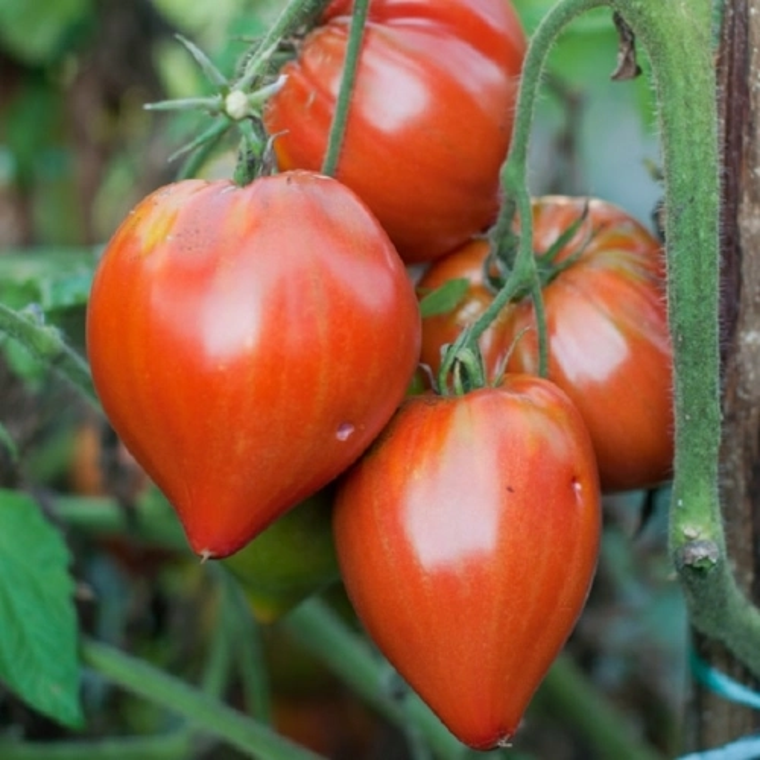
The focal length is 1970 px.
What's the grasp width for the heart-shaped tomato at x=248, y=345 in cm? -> 7.7 centimeters
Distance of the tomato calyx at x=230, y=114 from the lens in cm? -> 46.8 centimeters
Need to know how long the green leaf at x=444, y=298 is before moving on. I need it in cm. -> 1.6 centimeters
